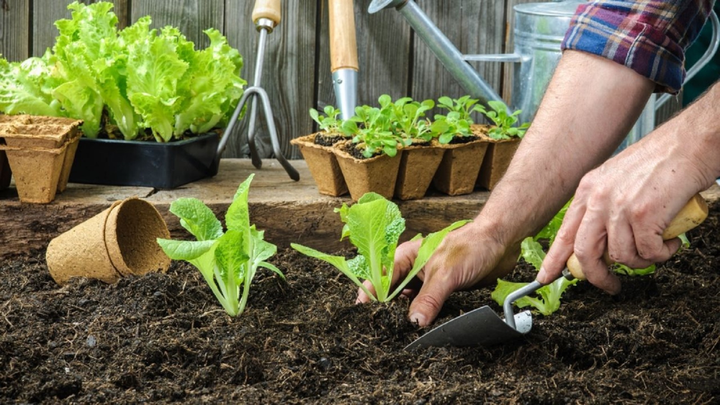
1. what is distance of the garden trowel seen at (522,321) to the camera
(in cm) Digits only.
109.6
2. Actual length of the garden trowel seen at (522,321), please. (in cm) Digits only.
30.1
